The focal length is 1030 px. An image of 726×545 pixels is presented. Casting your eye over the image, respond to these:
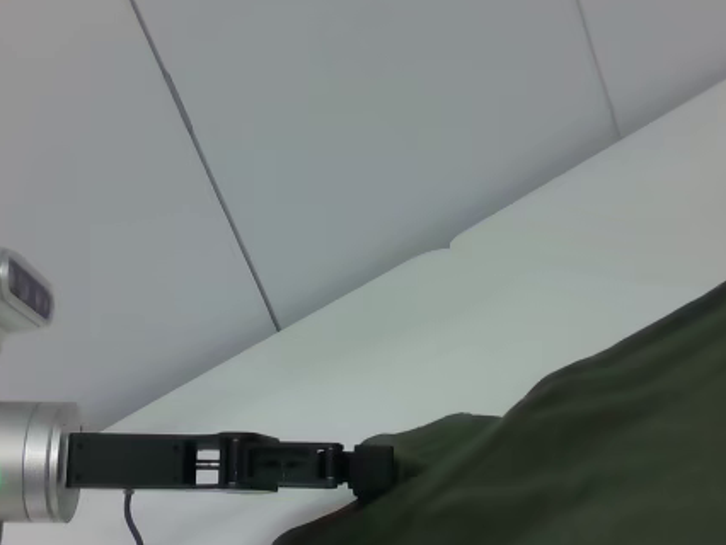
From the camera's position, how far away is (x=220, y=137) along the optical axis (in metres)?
0.84

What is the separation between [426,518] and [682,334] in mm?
188

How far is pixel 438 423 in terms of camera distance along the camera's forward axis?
1.920ft

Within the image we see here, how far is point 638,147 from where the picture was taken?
953 mm

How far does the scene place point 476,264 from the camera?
2.729ft

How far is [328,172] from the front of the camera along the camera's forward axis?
88.6 cm

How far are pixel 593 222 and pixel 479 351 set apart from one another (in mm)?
198

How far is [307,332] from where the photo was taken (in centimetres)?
84.1

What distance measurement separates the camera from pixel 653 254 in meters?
0.71

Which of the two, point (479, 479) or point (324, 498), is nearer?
point (479, 479)

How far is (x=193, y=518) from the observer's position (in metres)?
0.61

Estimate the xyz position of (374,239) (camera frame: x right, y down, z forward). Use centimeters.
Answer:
(1.0, -3.0, 91.6)

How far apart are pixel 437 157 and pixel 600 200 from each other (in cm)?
15.5

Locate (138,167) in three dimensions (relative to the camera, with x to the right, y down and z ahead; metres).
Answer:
(-0.177, -0.083, 0.810)

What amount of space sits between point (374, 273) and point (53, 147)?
29.8cm

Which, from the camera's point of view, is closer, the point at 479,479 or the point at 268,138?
the point at 479,479

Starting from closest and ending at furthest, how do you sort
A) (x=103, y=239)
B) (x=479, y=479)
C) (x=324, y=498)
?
(x=479, y=479) < (x=324, y=498) < (x=103, y=239)

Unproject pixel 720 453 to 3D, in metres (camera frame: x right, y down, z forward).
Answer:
(0.155, 0.079, 0.459)

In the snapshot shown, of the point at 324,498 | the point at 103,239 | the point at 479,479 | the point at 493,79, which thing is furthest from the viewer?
the point at 493,79

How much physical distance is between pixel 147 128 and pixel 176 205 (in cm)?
6.5

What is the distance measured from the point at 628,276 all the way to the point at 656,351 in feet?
0.43

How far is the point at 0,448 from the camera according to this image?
17.38 inches

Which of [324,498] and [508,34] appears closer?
[324,498]
